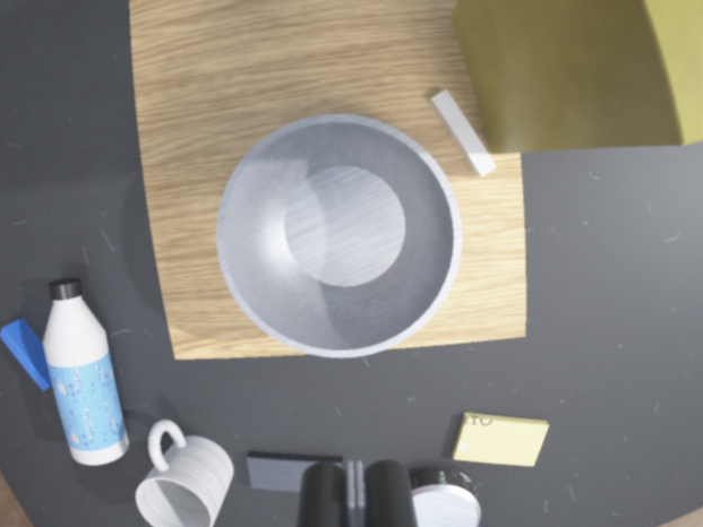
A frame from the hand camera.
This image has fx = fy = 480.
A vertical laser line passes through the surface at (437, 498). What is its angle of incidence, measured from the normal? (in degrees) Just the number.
0
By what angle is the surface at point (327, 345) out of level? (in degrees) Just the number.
85
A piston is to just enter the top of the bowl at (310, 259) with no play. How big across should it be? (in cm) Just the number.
15
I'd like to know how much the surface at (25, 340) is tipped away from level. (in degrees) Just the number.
90
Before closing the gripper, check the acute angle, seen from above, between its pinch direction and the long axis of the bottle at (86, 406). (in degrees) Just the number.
89
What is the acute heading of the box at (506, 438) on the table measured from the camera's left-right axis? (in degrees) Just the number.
8
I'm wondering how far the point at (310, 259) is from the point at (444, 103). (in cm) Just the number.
15
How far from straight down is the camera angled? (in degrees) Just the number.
12
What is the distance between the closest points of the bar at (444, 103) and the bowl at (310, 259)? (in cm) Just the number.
4
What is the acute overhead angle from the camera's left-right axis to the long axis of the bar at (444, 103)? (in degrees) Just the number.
56
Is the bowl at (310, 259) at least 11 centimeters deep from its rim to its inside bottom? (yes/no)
no
